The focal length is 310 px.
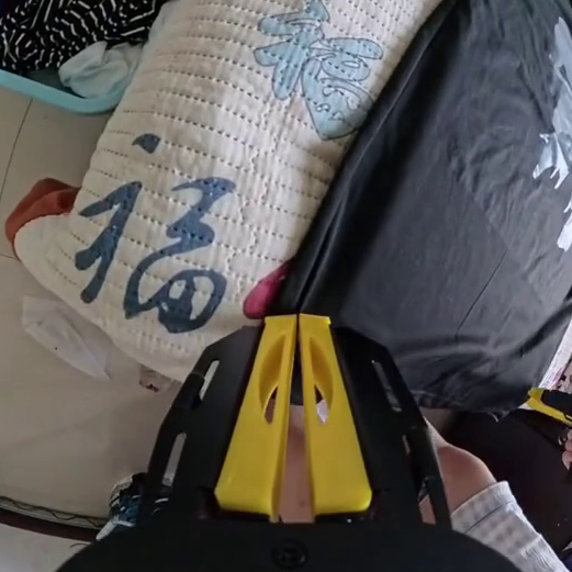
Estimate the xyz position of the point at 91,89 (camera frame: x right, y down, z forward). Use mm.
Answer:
(-276, -283, 339)

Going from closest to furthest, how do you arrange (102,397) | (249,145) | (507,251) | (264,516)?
(264,516) → (249,145) → (507,251) → (102,397)

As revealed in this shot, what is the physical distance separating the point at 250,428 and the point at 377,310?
146 mm

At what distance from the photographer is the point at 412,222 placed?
0.190 meters

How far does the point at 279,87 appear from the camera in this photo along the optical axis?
0.492 ft

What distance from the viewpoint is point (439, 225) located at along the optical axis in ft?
0.652

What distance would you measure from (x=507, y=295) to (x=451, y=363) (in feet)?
0.297

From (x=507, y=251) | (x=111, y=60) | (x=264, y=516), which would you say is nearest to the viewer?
(x=264, y=516)

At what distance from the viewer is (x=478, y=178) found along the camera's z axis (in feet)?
0.655

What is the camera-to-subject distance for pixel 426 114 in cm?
17.2

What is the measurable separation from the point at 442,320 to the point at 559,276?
0.759ft

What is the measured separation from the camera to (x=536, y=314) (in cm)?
29.8

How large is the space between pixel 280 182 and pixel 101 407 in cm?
81.2

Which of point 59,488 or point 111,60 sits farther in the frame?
point 59,488

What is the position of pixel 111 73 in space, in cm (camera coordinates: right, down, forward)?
(-24.1, -29.7, 33.1)

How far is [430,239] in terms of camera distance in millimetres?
200

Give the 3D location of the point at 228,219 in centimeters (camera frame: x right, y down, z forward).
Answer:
(-3.0, -3.5, 15.7)

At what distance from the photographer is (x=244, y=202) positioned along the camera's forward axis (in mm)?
158

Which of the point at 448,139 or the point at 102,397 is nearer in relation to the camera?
the point at 448,139

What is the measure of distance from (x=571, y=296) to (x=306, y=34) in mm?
493

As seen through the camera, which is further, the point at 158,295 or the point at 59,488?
the point at 59,488

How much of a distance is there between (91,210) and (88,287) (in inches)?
1.73

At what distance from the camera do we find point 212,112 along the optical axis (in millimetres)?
145
